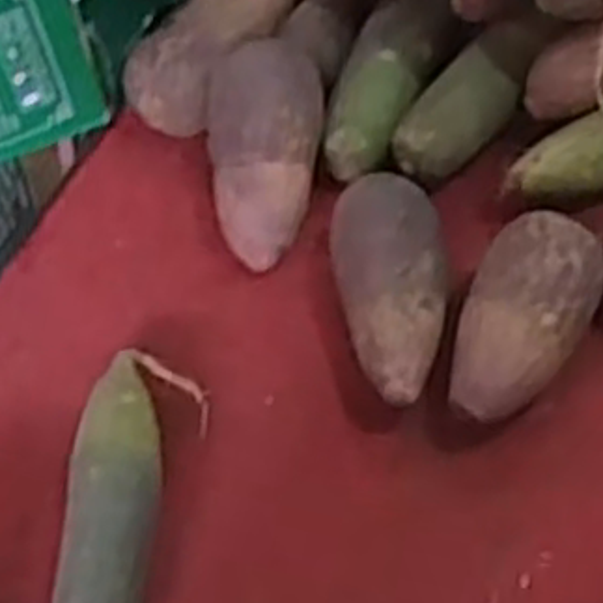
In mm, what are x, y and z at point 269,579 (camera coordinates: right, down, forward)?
(-19, 167, 743)

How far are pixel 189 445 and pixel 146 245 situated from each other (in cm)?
15.8

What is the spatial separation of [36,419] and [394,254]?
25.9cm

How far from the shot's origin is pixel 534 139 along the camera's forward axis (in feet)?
2.799

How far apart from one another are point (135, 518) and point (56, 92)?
0.248m

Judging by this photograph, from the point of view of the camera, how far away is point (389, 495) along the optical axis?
0.761 metres

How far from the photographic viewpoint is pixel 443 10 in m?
0.875

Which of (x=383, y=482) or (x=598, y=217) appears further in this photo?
(x=598, y=217)

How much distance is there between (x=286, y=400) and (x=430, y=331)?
10.9 cm

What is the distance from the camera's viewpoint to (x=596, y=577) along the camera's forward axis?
0.729 meters

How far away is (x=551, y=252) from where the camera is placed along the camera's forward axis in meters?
0.753

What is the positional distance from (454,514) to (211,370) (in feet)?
0.620

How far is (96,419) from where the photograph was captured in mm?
763

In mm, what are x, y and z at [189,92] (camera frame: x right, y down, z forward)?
(-77, -145, 879)

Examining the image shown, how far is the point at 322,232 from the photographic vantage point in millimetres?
841

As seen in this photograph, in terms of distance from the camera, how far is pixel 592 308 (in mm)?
762

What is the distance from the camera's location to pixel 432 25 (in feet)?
2.882

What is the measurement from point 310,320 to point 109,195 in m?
0.192

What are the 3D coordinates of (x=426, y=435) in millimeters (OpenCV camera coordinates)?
(78, 84, 777)

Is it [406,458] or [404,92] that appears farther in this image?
[404,92]

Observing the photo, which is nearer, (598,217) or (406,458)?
(406,458)
